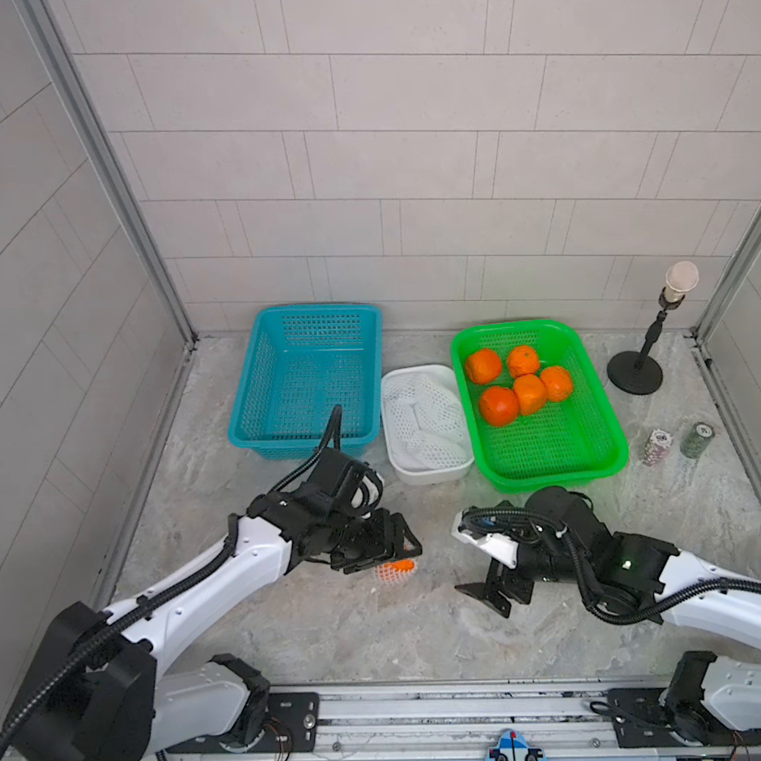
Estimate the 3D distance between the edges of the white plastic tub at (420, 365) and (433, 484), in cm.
22.3
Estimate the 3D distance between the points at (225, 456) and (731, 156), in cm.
105.7
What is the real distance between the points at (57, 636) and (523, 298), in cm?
100.5
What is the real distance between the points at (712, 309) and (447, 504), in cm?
74.3
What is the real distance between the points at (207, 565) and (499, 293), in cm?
85.9
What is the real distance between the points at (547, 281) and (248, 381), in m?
0.644
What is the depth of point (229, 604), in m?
0.519
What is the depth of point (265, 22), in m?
0.791
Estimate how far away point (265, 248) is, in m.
1.098
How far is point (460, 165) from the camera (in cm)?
96.0
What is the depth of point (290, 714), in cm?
73.9
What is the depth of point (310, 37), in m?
0.804
